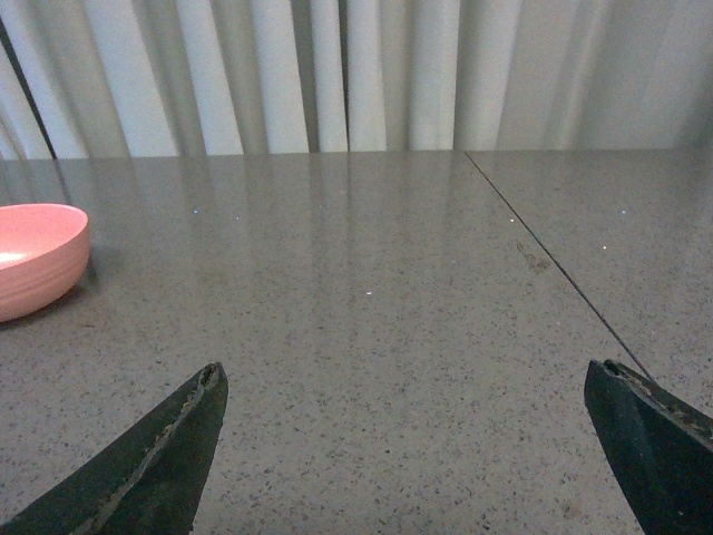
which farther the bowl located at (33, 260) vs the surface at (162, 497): the bowl located at (33, 260)
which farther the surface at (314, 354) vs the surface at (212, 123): the surface at (212, 123)
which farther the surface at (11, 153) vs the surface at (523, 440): the surface at (11, 153)
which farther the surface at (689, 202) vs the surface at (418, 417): the surface at (689, 202)
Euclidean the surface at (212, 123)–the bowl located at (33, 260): 462 mm
